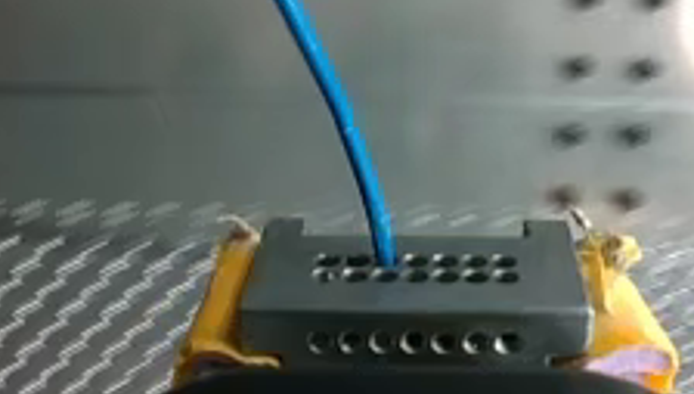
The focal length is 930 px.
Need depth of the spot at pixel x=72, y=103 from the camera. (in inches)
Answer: 16.9 inches
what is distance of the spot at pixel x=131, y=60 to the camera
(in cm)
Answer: 42.5 centimeters
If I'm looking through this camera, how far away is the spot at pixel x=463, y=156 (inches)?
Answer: 17.2 inches
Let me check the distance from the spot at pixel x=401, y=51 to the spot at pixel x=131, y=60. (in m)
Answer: 0.120 meters
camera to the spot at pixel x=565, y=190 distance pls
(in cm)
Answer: 43.9 centimeters
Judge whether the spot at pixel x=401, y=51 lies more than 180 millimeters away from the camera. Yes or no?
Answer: yes
